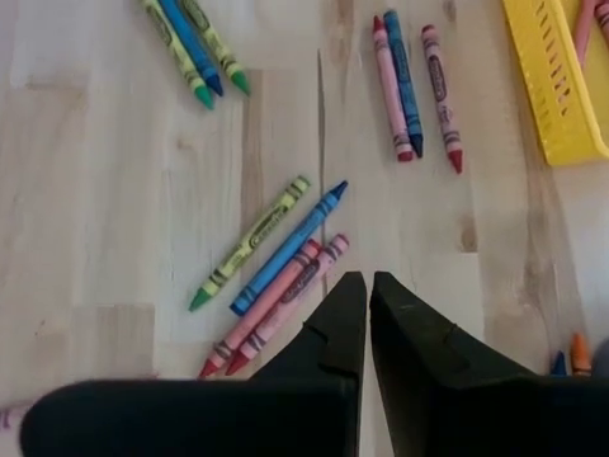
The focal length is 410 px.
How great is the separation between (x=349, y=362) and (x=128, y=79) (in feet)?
0.772

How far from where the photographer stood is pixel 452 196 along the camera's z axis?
0.757 feet

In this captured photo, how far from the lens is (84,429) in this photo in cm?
3.6

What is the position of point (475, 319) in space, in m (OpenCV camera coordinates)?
(0.093, 0.049, 0.219)

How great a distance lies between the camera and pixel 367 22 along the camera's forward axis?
250 mm

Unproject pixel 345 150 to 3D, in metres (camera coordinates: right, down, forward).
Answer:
(0.024, -0.045, 0.235)

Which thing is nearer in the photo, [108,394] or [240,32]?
[108,394]

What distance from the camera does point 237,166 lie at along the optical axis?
23.4 cm

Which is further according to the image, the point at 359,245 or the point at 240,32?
the point at 240,32

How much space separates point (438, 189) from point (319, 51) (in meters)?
0.109

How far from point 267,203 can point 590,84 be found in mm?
211

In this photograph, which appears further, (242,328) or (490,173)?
(490,173)

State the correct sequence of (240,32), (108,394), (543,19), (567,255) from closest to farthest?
(108,394) < (543,19) < (567,255) < (240,32)

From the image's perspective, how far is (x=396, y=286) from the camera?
9.5cm

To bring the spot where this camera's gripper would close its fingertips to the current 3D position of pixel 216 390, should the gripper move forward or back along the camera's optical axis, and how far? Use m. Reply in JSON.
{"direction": "back", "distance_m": 0.073}

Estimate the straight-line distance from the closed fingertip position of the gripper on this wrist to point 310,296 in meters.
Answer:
0.116

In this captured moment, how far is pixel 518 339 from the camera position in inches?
8.53

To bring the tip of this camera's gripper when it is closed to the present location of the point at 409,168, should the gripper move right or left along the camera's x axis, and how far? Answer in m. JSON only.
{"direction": "right", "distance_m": 0.042}

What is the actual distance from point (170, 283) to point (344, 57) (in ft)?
0.535

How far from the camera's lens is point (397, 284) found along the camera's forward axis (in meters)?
0.096

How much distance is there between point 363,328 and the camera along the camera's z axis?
7.5 centimetres

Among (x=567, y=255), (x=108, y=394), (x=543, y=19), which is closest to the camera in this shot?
(x=108, y=394)

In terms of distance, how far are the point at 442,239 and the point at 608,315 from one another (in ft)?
0.338

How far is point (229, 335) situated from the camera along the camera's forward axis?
0.212 meters

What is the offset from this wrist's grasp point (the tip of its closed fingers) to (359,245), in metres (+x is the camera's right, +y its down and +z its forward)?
(0.012, -0.008, 0.118)

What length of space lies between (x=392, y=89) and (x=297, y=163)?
7.0 cm

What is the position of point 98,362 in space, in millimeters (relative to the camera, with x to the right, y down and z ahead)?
(-104, 68, 217)
